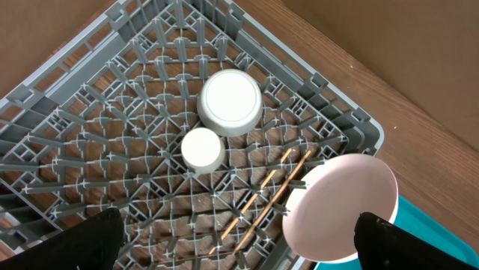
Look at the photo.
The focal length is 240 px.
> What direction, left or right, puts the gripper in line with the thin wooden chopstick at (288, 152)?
Right
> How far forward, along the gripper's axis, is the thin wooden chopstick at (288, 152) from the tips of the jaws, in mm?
~338 mm
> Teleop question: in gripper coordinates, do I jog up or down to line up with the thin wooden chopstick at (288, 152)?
Down
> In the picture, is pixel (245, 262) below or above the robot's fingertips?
Below
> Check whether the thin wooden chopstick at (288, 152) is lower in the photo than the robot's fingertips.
No
